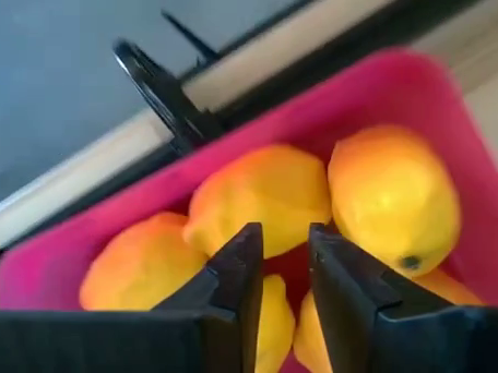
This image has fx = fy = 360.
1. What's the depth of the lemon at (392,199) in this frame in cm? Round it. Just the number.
12
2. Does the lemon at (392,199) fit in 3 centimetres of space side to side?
no
